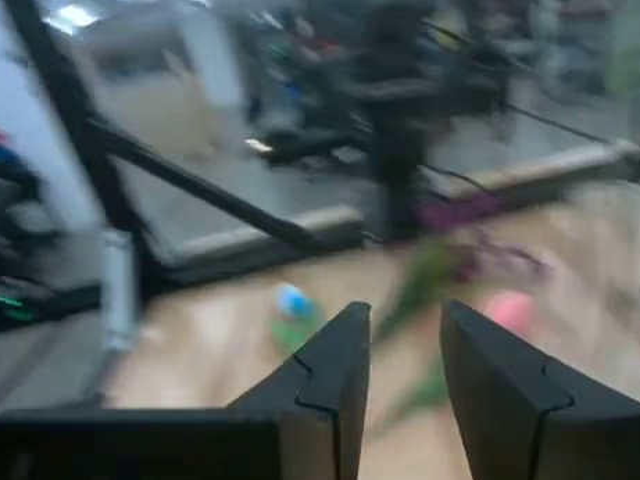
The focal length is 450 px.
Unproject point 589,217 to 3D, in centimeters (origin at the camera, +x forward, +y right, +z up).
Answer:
(52.4, 33.2, 2.8)

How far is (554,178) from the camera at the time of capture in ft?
2.033

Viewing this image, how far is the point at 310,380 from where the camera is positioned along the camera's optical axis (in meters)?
0.067

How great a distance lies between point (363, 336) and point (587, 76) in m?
4.932

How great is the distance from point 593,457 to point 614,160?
712mm

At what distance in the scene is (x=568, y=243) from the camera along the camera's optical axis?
48.7 centimetres

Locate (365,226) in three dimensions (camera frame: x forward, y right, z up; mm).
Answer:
(610, 63, 18)

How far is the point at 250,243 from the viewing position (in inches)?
26.99

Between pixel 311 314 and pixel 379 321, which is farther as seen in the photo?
pixel 311 314

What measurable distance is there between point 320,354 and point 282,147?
102.4 centimetres

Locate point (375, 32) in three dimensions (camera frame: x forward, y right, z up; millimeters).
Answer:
(392, 49, 183)

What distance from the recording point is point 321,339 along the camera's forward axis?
0.083m

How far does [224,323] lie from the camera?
1.738 ft

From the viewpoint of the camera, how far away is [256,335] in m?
0.494

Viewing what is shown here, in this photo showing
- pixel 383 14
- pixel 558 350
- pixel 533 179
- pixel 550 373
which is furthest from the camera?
pixel 533 179

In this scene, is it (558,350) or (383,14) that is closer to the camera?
(558,350)

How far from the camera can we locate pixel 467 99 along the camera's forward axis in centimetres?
38.7

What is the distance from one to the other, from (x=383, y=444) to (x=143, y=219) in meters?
0.432

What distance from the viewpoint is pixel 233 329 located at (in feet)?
1.690

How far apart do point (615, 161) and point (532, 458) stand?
2.283ft

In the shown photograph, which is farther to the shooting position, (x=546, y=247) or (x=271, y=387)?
(x=546, y=247)

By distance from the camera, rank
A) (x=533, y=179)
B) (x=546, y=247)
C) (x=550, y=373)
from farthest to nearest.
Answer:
(x=533, y=179)
(x=546, y=247)
(x=550, y=373)

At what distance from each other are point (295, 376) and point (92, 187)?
57.9 cm
